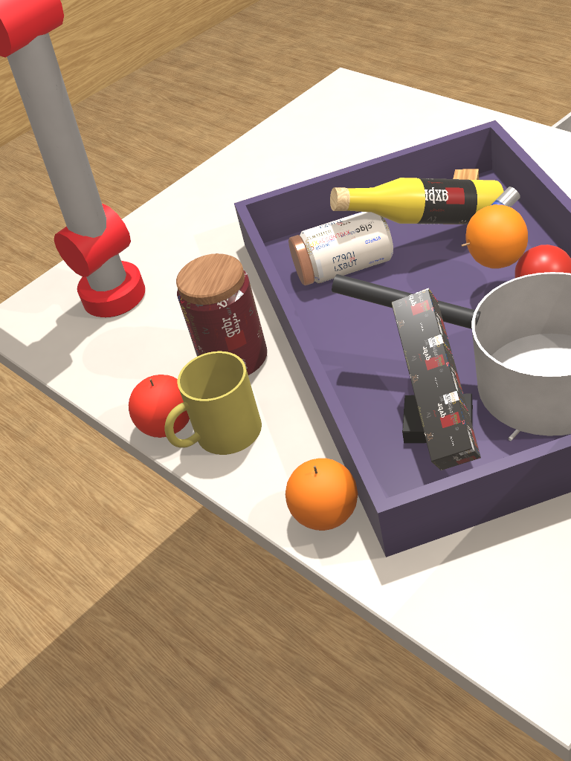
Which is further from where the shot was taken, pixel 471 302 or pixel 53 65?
pixel 471 302

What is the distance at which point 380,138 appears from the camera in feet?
5.250

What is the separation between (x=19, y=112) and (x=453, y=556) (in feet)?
9.629

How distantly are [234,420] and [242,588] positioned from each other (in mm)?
937

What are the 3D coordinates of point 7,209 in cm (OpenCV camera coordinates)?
(-89.5, -54.9, 318.9)

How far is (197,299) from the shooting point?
1.166 meters

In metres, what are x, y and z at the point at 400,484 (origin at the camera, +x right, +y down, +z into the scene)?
(0.126, 0.115, 1.088)

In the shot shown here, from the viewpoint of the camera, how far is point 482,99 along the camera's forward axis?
3.146 metres

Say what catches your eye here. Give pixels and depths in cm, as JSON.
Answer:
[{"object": "box", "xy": [435, 380], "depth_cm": 105.6}, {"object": "mug", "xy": [221, 415], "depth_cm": 112.4}]

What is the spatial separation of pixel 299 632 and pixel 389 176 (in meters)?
0.914

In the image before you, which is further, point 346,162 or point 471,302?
point 346,162

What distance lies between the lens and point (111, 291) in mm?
1379

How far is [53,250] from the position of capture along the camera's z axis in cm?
297.5

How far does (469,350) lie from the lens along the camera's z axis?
1217 millimetres

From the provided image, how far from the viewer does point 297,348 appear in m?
1.208

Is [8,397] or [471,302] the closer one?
[471,302]

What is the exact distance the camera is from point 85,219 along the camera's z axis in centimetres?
129.6

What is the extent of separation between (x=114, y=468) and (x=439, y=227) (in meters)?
1.162
